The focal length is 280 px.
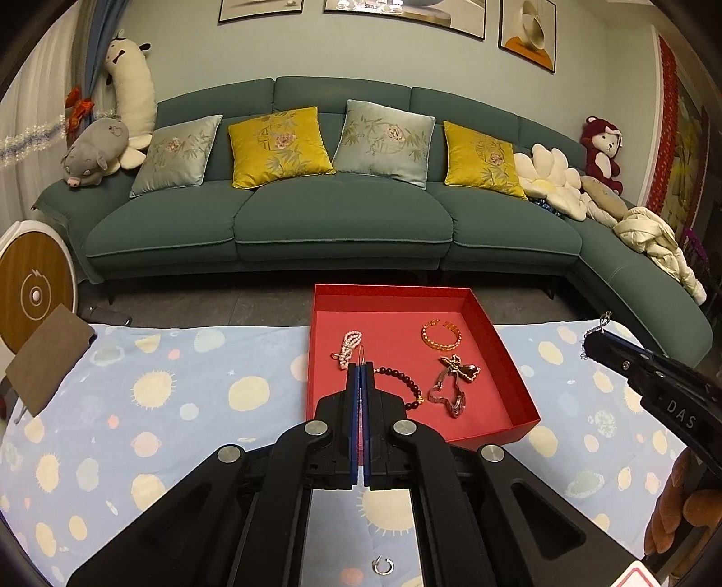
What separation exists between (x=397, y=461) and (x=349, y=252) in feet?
2.630

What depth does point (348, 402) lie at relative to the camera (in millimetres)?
94

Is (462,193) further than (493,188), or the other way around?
(493,188)

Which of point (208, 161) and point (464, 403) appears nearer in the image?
point (464, 403)

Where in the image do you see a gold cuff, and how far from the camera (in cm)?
(441, 337), 39.5 cm

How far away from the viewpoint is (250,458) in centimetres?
6.8

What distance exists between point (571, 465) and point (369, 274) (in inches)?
41.62

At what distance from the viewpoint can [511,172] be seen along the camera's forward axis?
1.108 m

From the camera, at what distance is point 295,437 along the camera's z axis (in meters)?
0.072

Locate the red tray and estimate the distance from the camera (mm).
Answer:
(506, 361), 310 mm

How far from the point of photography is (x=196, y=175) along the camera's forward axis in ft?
3.061

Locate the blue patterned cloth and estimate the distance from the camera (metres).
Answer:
(158,407), 0.252 metres

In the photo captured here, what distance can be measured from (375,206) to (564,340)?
67.6 cm

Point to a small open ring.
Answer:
(382, 566)

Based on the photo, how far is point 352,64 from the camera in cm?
107.7

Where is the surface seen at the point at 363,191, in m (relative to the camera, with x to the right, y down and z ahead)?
(0.003, -0.390, 0.924)

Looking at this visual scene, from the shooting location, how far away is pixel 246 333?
368mm

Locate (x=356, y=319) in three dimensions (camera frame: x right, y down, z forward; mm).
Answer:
(-9, 22, 411)

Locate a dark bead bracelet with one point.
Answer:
(405, 380)

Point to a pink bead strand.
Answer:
[350,346]

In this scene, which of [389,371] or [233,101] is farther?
[233,101]

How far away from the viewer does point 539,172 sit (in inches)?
46.87

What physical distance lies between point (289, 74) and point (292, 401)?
1.553 meters
